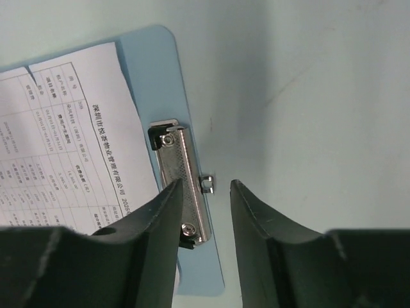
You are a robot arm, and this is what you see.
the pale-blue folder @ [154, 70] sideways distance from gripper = Left by 3.4cm.
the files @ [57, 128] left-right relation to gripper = Left.
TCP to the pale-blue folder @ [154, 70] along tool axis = 7.4cm.
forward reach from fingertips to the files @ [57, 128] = 6.9cm.
